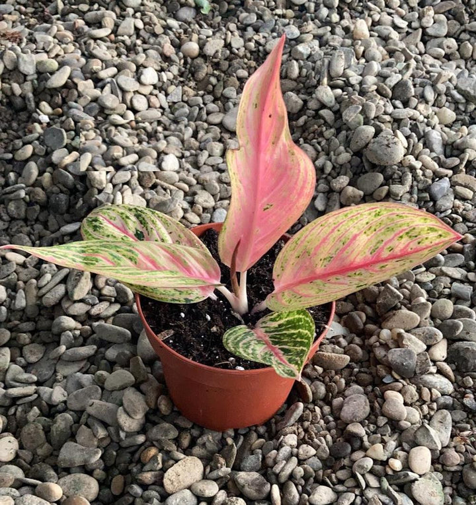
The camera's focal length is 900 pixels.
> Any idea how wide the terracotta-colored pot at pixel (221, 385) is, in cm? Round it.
11 cm
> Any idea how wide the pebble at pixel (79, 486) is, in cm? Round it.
2 cm
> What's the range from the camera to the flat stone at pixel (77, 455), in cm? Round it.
60 cm
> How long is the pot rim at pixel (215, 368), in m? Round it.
0.11 m
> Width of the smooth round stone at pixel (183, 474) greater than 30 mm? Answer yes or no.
no
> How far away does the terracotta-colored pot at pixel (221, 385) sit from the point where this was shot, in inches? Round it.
22 in
